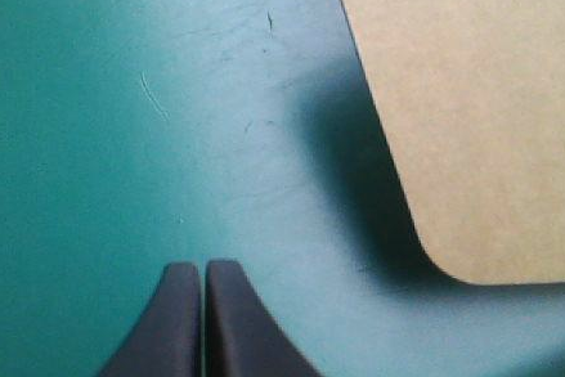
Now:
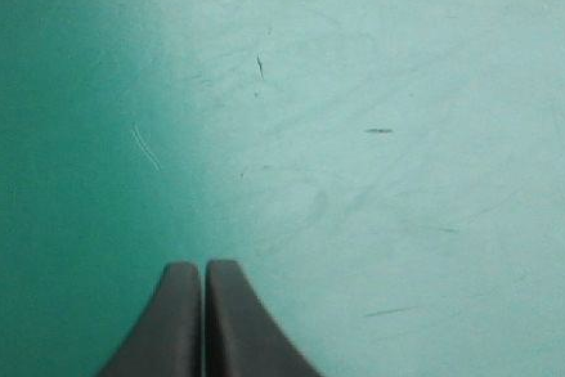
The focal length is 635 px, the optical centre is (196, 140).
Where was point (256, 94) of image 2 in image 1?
[265, 50]
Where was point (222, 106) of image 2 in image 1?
[230, 59]
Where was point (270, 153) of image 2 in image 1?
[275, 109]
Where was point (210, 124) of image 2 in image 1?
[217, 77]
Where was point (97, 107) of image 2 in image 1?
[104, 53]
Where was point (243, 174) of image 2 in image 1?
[248, 128]
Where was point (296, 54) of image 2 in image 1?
[307, 12]
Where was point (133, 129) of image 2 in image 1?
[140, 77]
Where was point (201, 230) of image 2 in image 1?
[203, 181]
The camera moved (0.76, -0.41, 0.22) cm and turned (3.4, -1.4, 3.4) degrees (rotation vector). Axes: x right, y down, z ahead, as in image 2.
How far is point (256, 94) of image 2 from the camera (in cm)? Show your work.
Match in image 1: (265, 50)
Lens distortion: small
Without the rotation = (265, 50) rotated by (-3.4, 1.4, -3.4) degrees = (276, 84)
Parallax in x = 276 - 256 = 20 px
Pixels from centre = 276 - 196 = 80 px
Depth = (focal length * move right - pixels from centre * move ahead) / parallax = (635 * 0.76 - 80 * 0.22) / 20 = (482.6 - 17.6) / 20 = 465 / 20 = 23.2 cm
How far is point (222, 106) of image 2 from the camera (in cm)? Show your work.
Match in image 1: (230, 59)
Lens distortion: small
Without the rotation = (230, 59) rotated by (-3.4, 1.4, -3.4) degrees = (242, 95)
Parallax in x = 242 - 222 = 20 px
Pixels from centre = 242 - 196 = 46 px
Depth = (focal length * move right - pixels from centre * move ahead) / parallax = (635 * 0.76 - 46 * 0.22) / 20 = (482.6 - 10.12) / 20 = 472.48 / 20 = 23.6 cm
